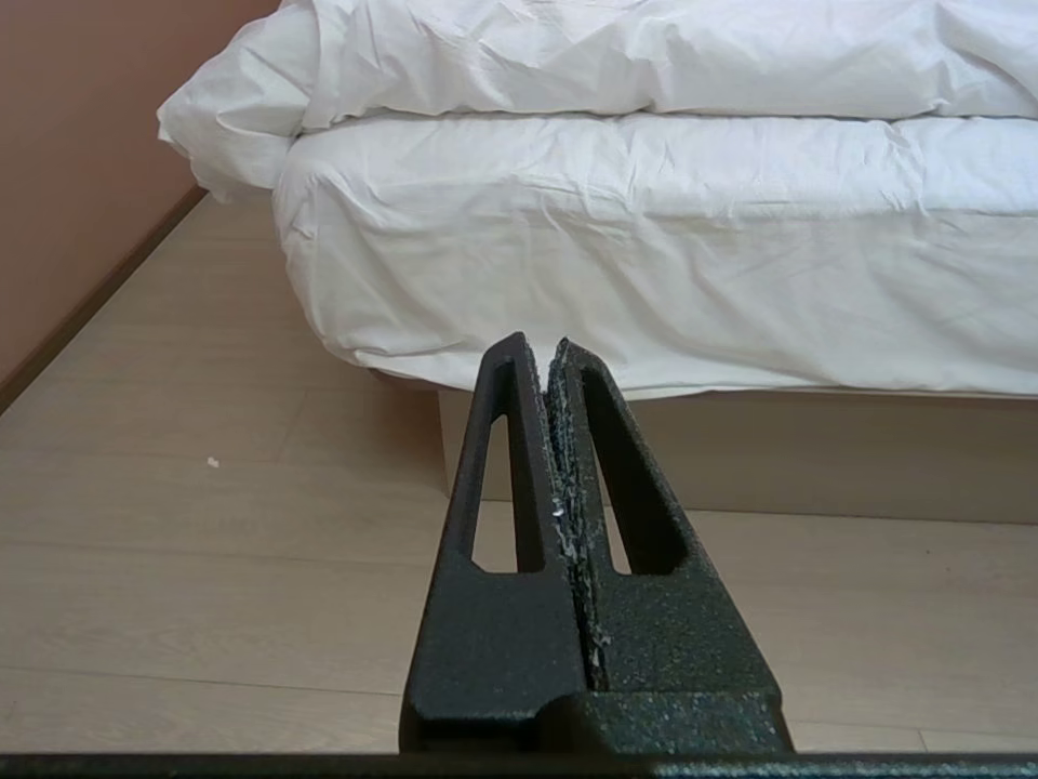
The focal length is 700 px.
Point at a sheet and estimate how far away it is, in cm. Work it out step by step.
Position in the image: (942, 255)
Edge pixels: (728, 388), (730, 118)
Size in the image = sqrt((730 - 728)^2 + (388 - 118)^2) = 270 px
Real size: about 30.1 cm
Distance = focal length * real size / size in the image = 700 * 30.1 / 270 = 78.0 cm
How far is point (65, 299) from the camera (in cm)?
146.4
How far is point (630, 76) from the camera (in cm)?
74.9
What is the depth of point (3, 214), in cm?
129.3
